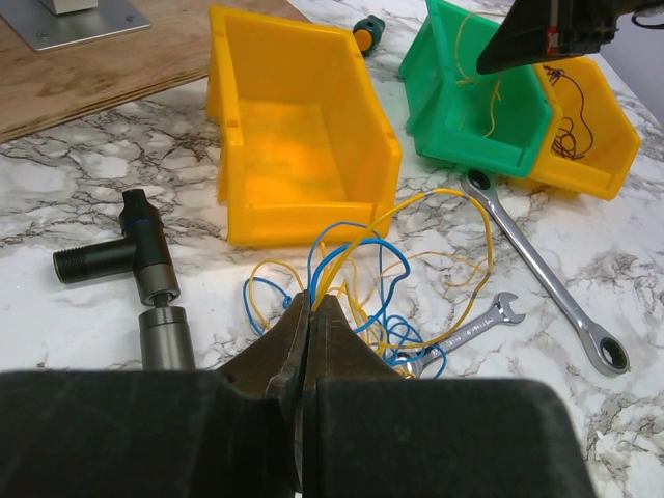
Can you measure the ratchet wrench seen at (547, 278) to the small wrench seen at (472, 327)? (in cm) Somewhere around 10.7cm.
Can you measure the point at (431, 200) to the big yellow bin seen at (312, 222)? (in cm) Somewhere around 15.3cm.
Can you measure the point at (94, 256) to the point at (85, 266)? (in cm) Somewhere around 0.7cm.
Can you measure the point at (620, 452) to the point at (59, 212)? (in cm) Somewhere around 45.0cm.
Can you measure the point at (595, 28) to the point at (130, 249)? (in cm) Somewhere around 37.3cm.
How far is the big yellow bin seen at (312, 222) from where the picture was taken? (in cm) It's 28.5cm away.
